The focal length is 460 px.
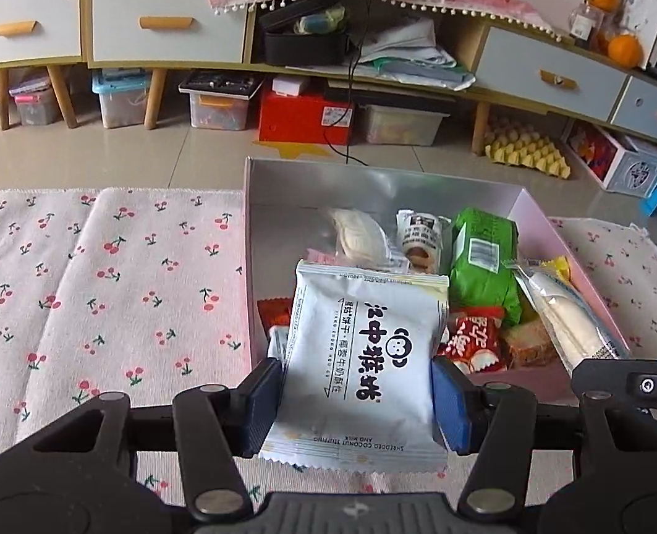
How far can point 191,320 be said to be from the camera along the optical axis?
10.85 inches

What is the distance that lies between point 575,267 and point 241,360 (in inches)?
9.94

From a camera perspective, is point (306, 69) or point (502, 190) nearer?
point (502, 190)

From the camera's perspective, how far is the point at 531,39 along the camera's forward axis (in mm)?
930

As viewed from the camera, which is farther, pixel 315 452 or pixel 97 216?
pixel 97 216

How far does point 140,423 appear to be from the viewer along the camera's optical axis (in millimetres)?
91

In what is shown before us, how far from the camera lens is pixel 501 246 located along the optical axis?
309mm

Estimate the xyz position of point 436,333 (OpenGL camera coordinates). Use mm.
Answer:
(37, -23, -154)

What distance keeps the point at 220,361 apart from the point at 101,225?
0.499 feet

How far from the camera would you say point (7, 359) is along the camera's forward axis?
226mm

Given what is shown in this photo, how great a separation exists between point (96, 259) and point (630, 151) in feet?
4.60

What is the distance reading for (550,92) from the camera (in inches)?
40.79

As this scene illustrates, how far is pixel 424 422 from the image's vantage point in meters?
0.14

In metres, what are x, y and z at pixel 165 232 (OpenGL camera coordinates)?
(-0.122, 0.026, -0.329)

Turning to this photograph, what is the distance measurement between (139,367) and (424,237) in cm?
20.5

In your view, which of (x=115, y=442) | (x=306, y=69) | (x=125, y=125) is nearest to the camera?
(x=115, y=442)

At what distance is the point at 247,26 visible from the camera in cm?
88.1

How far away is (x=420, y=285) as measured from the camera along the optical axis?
16.5 cm

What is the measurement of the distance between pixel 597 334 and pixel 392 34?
993 mm

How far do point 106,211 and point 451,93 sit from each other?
91.6 centimetres

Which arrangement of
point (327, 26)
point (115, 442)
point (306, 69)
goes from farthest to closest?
point (306, 69), point (327, 26), point (115, 442)

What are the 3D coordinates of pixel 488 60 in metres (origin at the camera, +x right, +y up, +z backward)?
(0.377, 0.494, -0.974)

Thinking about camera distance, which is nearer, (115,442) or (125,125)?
(115,442)
